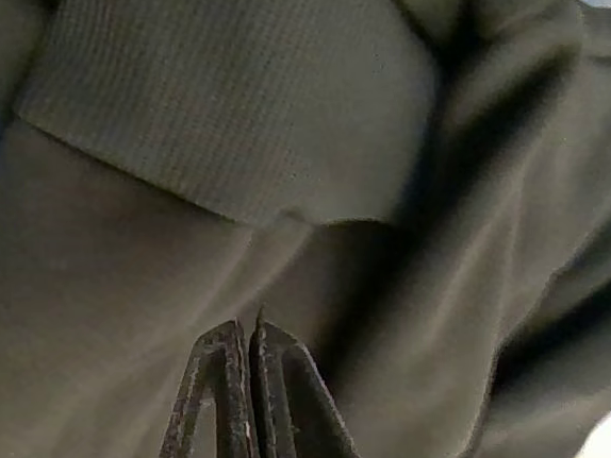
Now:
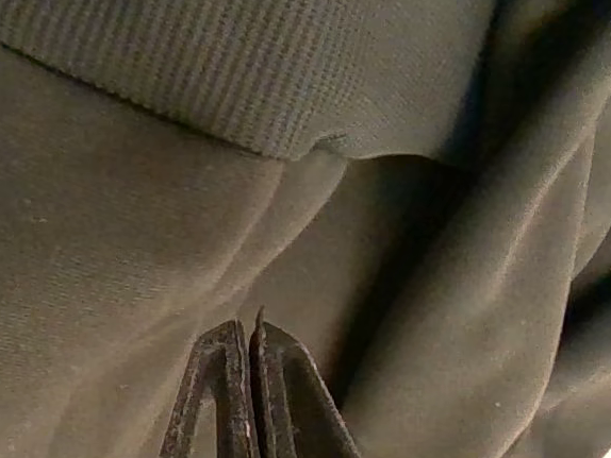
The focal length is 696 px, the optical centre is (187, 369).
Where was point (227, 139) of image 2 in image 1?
[208, 209]
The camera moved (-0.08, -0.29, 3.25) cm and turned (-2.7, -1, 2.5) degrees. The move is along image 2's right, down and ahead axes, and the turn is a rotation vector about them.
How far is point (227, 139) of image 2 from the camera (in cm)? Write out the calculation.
In image 1: (208, 209)
Lens distortion: small
Without the rotation = (208, 209) rotated by (2.7, 1, -2.5) degrees = (213, 173)
Disparity in y = 173 - 139 = 34 px
Pixels from centre = 173 - 369 = -196 px
Depth = (focal length × move down - pixels from centre × move ahead) / disparity = (696 × (-0.29) - (-196) × 3.25) / 34 = (-201.84 - (-637)) / 34 = 435.16 / 34 = 12.8 cm
